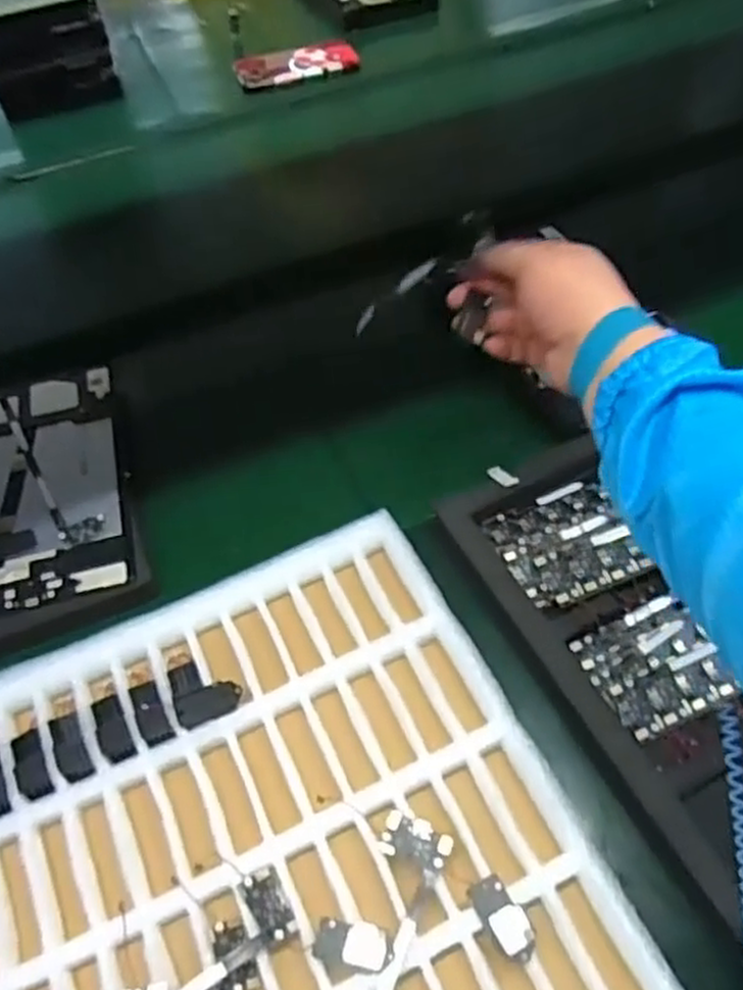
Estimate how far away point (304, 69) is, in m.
1.044
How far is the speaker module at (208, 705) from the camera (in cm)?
47.3
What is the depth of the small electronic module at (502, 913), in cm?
39.5
